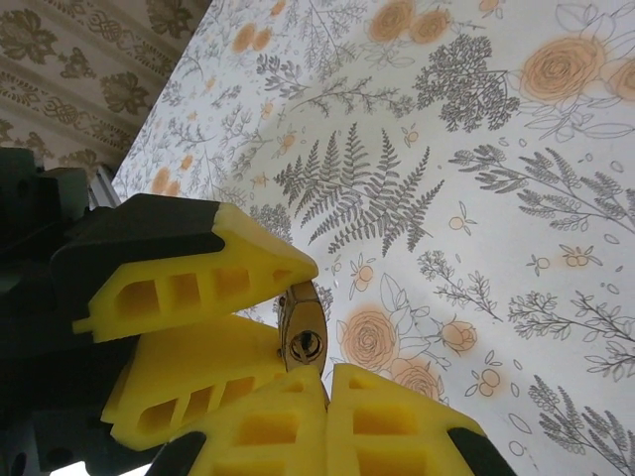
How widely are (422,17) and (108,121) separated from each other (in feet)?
1.747

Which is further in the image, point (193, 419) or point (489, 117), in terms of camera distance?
point (489, 117)

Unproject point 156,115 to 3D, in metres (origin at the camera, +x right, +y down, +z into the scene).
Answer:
(-0.237, -0.177, 0.556)

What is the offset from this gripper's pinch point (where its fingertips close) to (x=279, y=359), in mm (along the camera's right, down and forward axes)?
(-14, 4, 32)

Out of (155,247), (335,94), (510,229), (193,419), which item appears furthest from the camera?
(335,94)

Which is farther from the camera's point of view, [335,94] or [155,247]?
[335,94]

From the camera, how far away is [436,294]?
0.743ft

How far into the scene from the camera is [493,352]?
0.199m

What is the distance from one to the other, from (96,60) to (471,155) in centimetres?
58.4

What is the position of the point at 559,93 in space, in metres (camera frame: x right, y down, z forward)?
(0.134, -0.081, 0.215)

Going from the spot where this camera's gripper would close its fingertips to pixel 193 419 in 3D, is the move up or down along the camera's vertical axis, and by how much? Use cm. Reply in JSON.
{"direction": "down", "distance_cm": 2.0}

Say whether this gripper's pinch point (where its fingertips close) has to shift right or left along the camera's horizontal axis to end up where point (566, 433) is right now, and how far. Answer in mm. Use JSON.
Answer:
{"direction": "right", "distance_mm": 109}

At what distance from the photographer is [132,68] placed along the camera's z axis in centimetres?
60.4

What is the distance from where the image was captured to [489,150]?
0.231 m

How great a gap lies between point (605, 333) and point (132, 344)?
0.195m

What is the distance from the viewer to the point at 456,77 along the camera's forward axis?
0.260m

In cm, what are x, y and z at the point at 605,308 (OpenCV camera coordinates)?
(13.0, 3.3, 17.5)

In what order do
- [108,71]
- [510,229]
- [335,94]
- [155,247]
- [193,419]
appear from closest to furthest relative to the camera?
[155,247]
[193,419]
[510,229]
[335,94]
[108,71]

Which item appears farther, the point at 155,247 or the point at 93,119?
the point at 93,119

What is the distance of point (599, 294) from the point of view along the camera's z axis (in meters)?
0.178

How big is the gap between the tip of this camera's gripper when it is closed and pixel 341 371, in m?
0.009

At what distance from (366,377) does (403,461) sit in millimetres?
24

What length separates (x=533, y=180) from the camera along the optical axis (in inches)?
8.28

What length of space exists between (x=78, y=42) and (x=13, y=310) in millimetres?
621

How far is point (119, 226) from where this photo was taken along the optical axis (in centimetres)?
9.8

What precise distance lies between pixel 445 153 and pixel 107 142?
58.8 centimetres

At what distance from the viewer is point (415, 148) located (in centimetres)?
26.4
